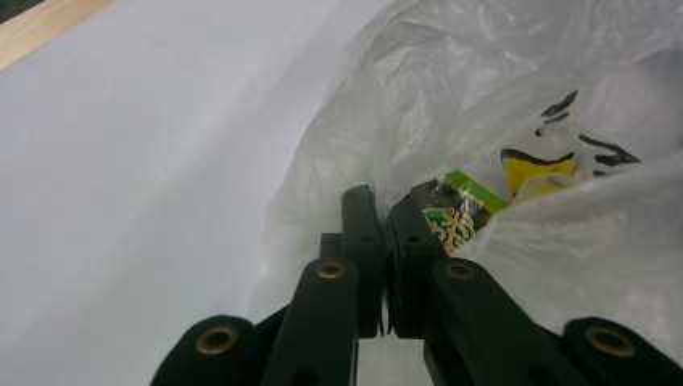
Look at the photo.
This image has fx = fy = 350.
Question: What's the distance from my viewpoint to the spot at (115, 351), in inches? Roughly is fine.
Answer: 7

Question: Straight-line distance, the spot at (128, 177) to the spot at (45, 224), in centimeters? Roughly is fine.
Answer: 5

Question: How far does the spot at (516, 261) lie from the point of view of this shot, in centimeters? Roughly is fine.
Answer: 20

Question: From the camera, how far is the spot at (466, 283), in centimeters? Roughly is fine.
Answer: 7

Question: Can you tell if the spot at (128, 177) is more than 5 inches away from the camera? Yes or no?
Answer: Yes

